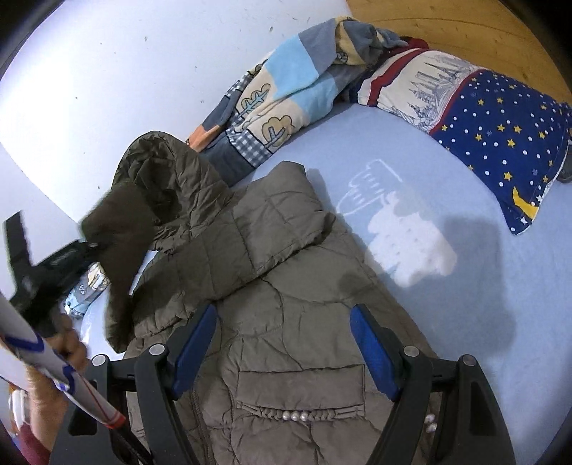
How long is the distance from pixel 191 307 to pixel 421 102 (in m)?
0.60

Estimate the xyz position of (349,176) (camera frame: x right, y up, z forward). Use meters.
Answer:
(0.114, 0.120, 0.352)

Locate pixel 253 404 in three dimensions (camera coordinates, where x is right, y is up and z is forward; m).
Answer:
(-0.031, -0.166, 0.187)

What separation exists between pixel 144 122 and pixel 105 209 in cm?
85.1

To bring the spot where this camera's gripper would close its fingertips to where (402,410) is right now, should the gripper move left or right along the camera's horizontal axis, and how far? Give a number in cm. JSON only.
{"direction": "right", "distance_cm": 3.3}

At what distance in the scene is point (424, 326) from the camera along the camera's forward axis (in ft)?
0.59

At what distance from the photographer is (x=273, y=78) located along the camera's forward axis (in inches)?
17.78

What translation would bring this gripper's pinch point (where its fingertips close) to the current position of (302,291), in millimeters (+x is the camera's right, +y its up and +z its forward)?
(21, -14, 115)

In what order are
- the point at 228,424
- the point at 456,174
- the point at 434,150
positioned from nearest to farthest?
the point at 228,424 → the point at 456,174 → the point at 434,150

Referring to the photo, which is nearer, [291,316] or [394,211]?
[291,316]

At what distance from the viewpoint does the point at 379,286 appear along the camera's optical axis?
0.654 feet

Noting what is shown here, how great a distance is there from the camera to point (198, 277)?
13.26 inches

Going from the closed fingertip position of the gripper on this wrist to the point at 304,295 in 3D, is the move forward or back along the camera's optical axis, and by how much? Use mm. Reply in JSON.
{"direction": "forward", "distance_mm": 111}

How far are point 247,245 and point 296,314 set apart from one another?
0.13 m

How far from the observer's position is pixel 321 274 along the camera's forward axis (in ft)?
0.80

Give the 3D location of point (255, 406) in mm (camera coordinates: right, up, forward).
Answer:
(-29, -168, 187)

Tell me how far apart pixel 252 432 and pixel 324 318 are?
0.489ft

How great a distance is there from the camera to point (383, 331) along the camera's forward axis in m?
0.08

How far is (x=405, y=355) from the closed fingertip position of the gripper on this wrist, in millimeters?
78

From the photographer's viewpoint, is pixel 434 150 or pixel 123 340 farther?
pixel 123 340

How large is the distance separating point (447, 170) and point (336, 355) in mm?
315

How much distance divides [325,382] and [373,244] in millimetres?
173

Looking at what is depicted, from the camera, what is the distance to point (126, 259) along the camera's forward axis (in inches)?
9.54

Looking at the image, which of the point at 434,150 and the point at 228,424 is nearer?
the point at 228,424

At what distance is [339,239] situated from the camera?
0.884ft

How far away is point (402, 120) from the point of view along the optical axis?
1.239 feet

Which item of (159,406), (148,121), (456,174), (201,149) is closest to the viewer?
(159,406)
